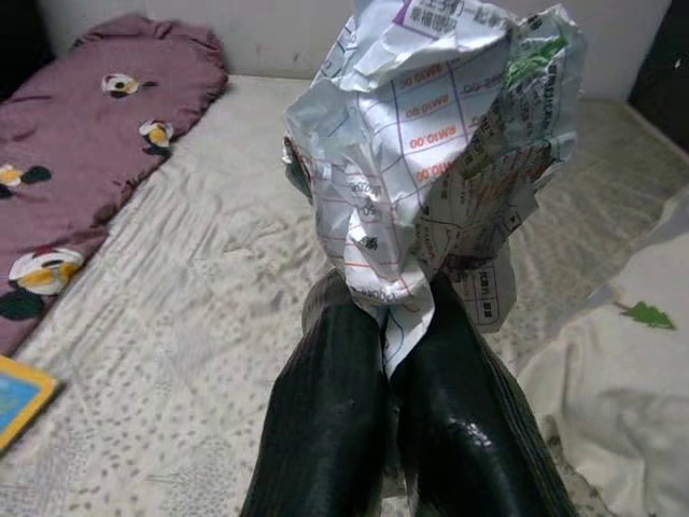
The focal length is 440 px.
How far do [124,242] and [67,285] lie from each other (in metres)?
0.113

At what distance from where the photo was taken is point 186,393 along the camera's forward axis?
0.510m

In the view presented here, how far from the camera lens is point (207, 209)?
31.51 inches

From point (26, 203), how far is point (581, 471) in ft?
3.010

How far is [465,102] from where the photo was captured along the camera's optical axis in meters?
0.062

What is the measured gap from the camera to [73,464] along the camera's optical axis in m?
0.446

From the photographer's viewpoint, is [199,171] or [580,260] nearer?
[580,260]

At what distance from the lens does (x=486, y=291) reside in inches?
4.26

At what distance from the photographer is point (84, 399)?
50.2cm

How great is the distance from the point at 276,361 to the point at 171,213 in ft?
1.283

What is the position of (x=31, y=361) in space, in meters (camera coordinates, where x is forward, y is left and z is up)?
(0.540, 0.385, -0.130)

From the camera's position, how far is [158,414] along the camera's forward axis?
489 millimetres

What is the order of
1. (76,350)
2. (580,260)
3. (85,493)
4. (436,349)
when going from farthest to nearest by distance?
(580,260) → (76,350) → (85,493) → (436,349)

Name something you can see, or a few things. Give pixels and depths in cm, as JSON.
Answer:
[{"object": "crumpled paper wad", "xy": [431, 141], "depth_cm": 6.3}]

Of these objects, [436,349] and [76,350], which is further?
[76,350]

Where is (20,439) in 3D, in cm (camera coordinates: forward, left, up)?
(46.6, 34.2, -19.6)

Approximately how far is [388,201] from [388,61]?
0.022 meters

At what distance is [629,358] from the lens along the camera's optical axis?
423 millimetres
